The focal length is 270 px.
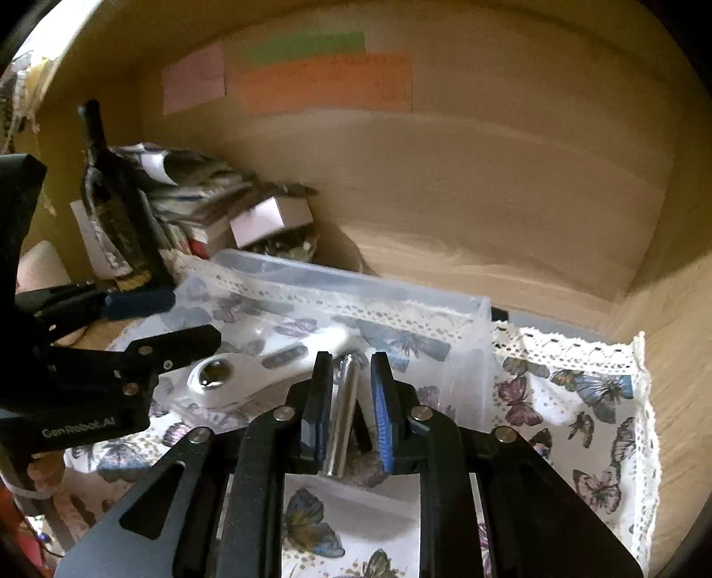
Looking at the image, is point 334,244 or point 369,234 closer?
point 369,234

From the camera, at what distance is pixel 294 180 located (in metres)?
0.314

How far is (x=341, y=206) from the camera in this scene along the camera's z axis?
31.5 centimetres

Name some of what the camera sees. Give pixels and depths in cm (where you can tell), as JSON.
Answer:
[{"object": "butterfly cloth", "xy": [592, 400]}, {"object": "chrome metal tube", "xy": [343, 418], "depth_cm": 11.1}]

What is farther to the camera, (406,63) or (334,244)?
(334,244)

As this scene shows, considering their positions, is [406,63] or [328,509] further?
[406,63]

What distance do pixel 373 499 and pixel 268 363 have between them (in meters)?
0.134

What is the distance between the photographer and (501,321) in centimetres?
25.1

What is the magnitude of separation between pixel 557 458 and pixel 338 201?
349mm

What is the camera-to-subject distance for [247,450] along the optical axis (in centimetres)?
6.1

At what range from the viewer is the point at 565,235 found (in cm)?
22.6

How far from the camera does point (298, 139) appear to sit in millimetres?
277

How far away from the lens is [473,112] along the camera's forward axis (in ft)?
0.645

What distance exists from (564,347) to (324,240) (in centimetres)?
31.5

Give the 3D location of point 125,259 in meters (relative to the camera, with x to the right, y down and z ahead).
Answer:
(-0.259, -0.041, 0.238)

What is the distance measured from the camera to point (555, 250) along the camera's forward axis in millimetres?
241

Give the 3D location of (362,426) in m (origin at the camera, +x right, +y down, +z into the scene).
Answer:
(0.009, 0.095, 0.182)

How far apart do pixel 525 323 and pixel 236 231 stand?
333 millimetres
